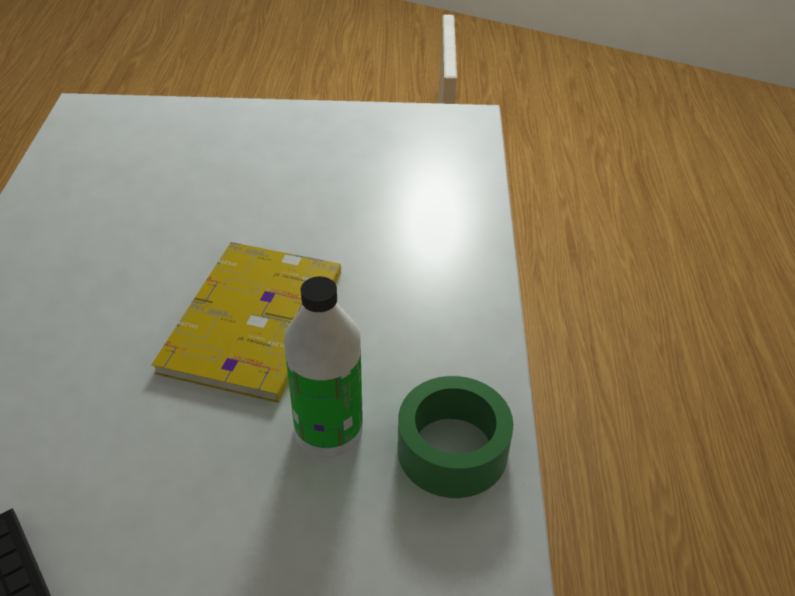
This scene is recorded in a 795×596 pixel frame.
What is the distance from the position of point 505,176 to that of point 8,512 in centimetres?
72.3

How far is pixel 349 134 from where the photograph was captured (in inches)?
47.10

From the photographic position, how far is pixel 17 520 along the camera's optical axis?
732 mm

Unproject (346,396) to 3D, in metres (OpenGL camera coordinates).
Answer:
(-0.046, -0.089, -0.746)

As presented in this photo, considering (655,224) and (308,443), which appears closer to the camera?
(308,443)

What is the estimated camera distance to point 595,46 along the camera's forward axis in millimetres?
2770

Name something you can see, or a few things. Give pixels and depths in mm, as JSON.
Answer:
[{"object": "bottle", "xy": [324, 372], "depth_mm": 711}]

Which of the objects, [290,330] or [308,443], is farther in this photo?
[308,443]

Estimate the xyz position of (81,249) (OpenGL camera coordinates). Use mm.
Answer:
(-384, 59, -1010)

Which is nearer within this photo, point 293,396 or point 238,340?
point 293,396

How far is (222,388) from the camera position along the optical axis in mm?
856

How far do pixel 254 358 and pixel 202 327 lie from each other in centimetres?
7.6

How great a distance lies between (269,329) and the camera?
898mm

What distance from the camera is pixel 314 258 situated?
981 millimetres

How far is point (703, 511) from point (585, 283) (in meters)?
0.613

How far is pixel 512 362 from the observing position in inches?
35.01

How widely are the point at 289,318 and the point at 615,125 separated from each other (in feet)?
5.828

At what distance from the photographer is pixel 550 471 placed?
1570mm
